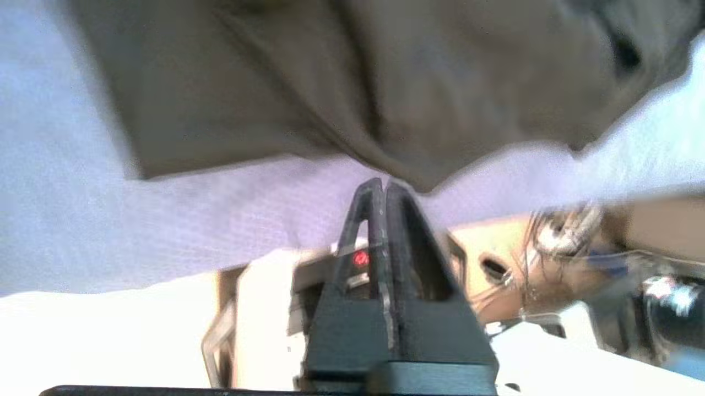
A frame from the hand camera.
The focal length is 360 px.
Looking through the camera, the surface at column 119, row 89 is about 0.16 m away.
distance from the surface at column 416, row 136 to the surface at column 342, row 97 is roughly 0.05 m
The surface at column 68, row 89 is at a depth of 0.16 m.
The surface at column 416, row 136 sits 0.22 m from the camera.
